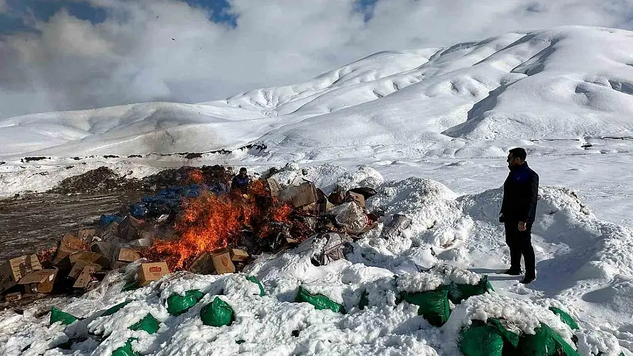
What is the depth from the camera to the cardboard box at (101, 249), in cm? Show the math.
Opposite edges: (91, 243), (113, 252)
True size parallel to the image plane ≈ 39.3 cm
Size in pixels = √((113 - 91)² + (252 - 243)²) = 24 px
Focal length ≈ 360 px
Depth = focal length · true size / size in pixels = 360 · 39.3 / 24 = 589.5 cm
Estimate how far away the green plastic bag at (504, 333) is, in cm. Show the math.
Opposite edges: (488, 318), (518, 342)
True size parallel to the image plane ≈ 27.9 cm
Size in pixels = √((518 - 488)² + (342 - 318)²) = 38 px
Depth = focal length · true size / size in pixels = 360 · 27.9 / 38 = 264.3 cm
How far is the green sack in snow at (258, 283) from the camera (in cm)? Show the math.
Opposite edges: (248, 275), (264, 295)
True size parallel to the image plane ≈ 26.7 cm
Size in pixels = √((264 - 248)² + (295 - 275)²) = 26 px
Depth = focal length · true size / size in pixels = 360 · 26.7 / 26 = 369.7 cm
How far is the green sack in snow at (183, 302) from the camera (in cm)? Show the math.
Opposite edges: (166, 301), (204, 294)
True size parallel to the image plane ≈ 37.0 cm
Size in pixels = √((204 - 166)² + (301 - 294)²) = 39 px
Depth = focal length · true size / size in pixels = 360 · 37.0 / 39 = 341.5 cm
